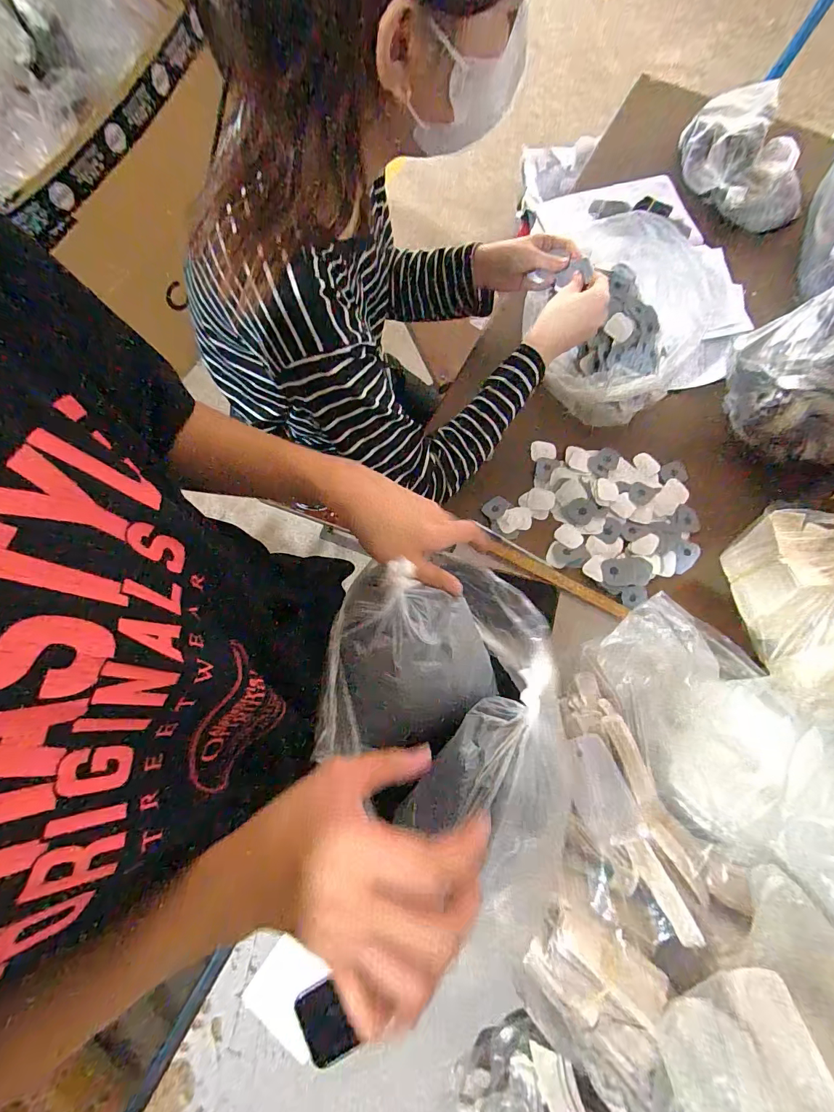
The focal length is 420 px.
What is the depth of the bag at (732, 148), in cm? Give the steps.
Opposite edges: (763, 81), (762, 234)
Physical span ≈ 26.0 cm
Apparent span = √((763 − 762)² + (234 − 81)²) = 153 px
Distance = focal length × physical span ÷ apparent span = 420 × 26.0 ÷ 153 = 71.4 cm
